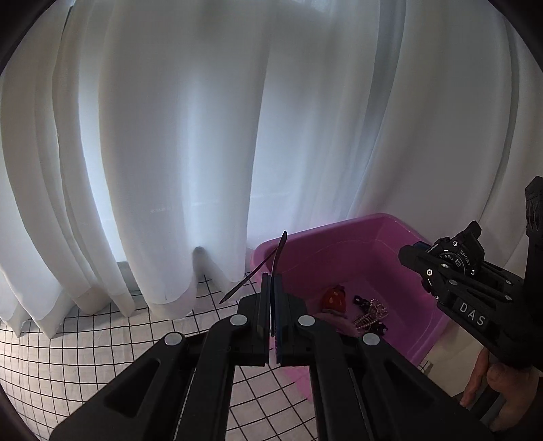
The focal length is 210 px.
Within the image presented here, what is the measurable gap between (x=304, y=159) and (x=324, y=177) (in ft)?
0.153

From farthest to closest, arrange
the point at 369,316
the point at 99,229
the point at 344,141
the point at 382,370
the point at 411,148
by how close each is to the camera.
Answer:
the point at 369,316, the point at 411,148, the point at 344,141, the point at 99,229, the point at 382,370

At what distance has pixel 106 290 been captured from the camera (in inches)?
10.99

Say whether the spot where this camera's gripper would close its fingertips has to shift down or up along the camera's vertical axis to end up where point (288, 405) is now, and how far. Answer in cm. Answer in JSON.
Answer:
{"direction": "down", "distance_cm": 25.3}

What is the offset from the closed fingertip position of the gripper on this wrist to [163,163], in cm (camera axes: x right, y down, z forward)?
(-13.0, -11.1, 8.8)

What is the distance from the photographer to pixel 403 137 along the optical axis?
13.93 inches

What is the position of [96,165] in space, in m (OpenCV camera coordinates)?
(-0.238, -0.084, 0.201)

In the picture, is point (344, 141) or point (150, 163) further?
point (344, 141)

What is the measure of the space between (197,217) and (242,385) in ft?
1.002

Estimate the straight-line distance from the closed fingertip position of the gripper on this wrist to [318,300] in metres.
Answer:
0.349

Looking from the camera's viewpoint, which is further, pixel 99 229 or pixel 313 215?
pixel 313 215

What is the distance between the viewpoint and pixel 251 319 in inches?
3.31

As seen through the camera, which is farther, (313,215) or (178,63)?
(313,215)

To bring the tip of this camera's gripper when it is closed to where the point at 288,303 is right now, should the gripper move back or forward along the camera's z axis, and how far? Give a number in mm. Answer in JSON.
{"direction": "back", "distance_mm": 36}

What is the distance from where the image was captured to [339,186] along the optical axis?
14.17 inches

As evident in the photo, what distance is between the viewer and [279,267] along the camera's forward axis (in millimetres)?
331

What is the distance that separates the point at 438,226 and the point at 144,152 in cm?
53.5

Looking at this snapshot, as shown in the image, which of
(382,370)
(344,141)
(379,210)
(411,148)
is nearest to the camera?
(382,370)

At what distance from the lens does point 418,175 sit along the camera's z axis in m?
0.363

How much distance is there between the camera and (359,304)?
1.422 ft

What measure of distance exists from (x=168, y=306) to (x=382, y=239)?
47.5 cm

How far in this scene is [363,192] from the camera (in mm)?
407

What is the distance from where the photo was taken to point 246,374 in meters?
0.284

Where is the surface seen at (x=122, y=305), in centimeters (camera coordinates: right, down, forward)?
(-28.4, 15.1, 30.3)

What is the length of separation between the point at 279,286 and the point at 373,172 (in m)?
0.376

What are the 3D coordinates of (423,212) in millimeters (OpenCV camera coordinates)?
(337, -33, 374)

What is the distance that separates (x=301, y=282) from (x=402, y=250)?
8.98 inches
